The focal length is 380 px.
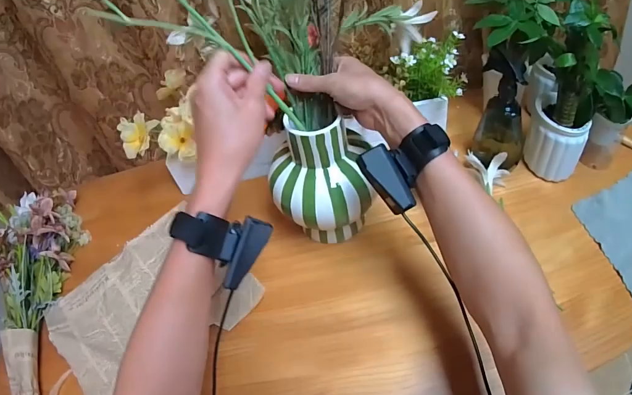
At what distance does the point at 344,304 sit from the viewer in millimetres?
502

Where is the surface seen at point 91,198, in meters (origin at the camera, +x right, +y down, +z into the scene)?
(-0.483, 0.001, 0.720)

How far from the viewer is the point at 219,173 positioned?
12.74 inches

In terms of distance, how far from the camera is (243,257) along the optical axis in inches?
13.60

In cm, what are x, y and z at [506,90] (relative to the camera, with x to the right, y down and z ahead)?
(29.2, -16.1, 51.2)

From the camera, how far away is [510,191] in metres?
0.583

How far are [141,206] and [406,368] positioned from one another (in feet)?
1.911

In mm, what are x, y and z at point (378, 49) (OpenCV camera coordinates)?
(161, -367, 892)

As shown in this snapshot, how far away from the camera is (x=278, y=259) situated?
0.564m

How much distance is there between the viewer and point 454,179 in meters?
0.345

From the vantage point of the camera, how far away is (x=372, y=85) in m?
0.382

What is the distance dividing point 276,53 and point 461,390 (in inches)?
18.37

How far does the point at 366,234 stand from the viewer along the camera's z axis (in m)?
0.577

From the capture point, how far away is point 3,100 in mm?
783

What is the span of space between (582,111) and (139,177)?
2.792 feet

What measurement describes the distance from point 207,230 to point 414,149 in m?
0.206

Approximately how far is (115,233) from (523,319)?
0.687 metres
